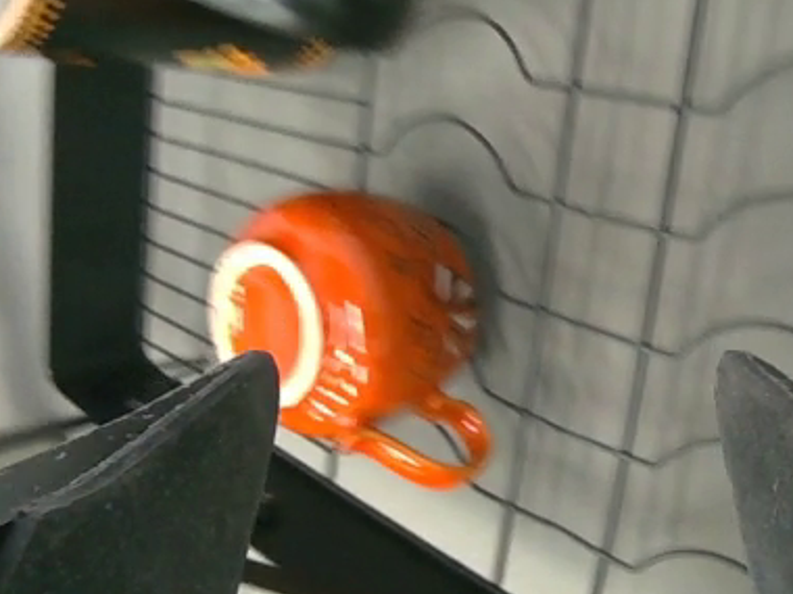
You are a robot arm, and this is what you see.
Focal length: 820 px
If the image were mistakenly rotated 180 degrees, which side of centre would the dish rack located at [787, 61] land on, left or right?
Left.
If the dish rack located at [787, 61] gets towed away from the middle of the image, which side goes last, left or right?
Left.
